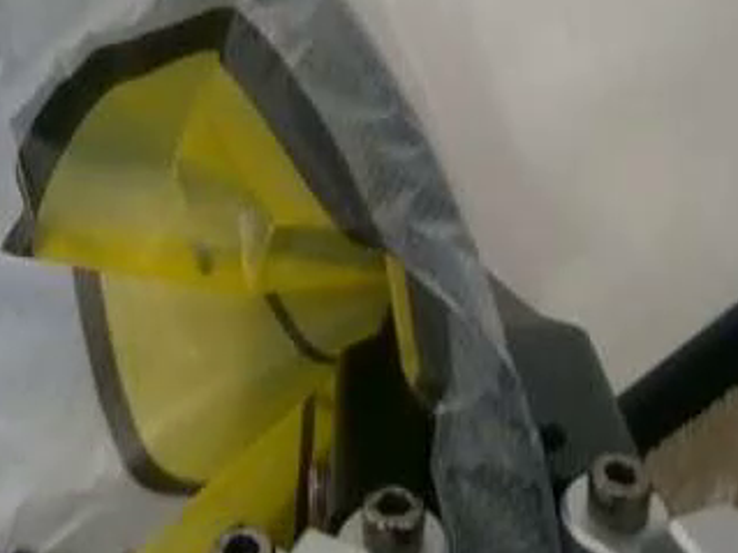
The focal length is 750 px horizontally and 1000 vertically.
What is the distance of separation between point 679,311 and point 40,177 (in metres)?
0.467

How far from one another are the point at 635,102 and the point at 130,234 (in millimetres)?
374

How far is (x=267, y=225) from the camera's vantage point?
0.450ft

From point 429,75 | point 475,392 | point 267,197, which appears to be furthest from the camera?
point 429,75

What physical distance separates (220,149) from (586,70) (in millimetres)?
340

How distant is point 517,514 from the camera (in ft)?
0.315

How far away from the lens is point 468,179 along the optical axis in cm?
44.8

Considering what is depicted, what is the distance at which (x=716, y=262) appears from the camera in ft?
1.657

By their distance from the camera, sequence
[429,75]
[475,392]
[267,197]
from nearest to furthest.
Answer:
[475,392] → [267,197] → [429,75]

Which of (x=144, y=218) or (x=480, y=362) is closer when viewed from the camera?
(x=480, y=362)

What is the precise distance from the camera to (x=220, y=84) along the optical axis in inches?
5.22

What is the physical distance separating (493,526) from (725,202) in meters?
0.447

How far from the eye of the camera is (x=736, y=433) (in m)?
0.543

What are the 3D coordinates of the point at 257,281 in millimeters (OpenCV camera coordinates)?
(-20, 1, 138)

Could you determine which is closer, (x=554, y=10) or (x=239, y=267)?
(x=239, y=267)

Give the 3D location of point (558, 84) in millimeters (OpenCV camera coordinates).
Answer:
(109, -82, 435)

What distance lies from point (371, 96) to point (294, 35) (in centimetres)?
1.5

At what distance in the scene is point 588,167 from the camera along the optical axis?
1.507 ft

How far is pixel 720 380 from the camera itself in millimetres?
559

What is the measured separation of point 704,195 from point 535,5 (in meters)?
0.156

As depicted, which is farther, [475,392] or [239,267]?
[239,267]

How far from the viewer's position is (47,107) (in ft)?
0.455

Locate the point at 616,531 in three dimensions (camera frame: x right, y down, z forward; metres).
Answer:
(0.031, 0.024, 0.092)
